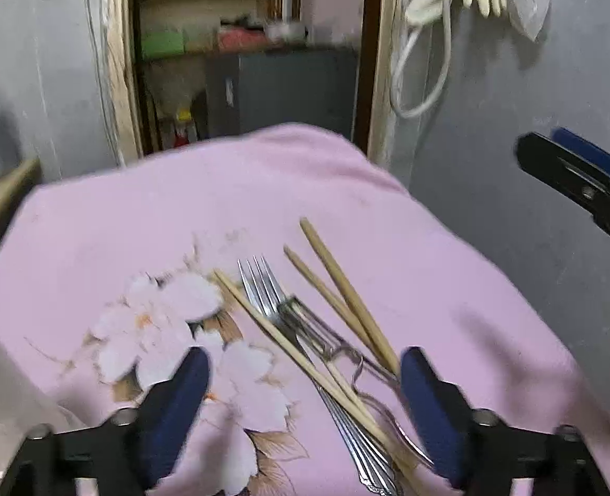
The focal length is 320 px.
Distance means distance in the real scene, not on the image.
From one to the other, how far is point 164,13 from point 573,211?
209.9cm

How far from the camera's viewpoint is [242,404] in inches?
6.07

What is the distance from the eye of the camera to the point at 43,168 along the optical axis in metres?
0.551

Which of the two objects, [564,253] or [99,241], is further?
[564,253]

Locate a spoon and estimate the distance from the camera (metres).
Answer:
[405,431], 0.143 metres

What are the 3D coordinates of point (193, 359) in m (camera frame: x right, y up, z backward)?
(-0.037, -0.037, -0.098)

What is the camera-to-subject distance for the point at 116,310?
0.654 feet

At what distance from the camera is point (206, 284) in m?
0.227

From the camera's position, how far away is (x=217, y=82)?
117.2 centimetres

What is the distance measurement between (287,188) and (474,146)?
66.3 cm

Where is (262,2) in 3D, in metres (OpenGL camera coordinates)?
(-0.255, 1.531, -1.558)

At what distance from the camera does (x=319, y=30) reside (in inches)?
54.03

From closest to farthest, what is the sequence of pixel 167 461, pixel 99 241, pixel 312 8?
pixel 167 461 < pixel 99 241 < pixel 312 8

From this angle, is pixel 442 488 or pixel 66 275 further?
pixel 66 275

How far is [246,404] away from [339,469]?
0.060 meters

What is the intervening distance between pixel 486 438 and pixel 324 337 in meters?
0.140

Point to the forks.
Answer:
(268,290)

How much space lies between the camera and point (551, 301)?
0.610 m

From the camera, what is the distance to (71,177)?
0.604 metres

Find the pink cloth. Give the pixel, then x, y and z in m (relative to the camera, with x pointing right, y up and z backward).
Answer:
(457, 282), at (0.121, -0.026, -0.234)
